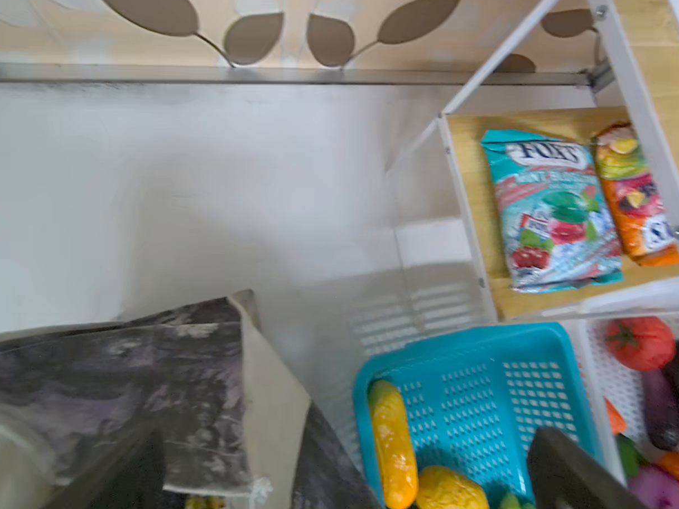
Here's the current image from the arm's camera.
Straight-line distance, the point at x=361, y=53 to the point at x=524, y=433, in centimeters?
53.5

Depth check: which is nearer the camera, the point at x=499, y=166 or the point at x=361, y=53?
point at x=499, y=166

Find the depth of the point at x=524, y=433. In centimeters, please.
47.6

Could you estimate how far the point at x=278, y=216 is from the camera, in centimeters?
48.4

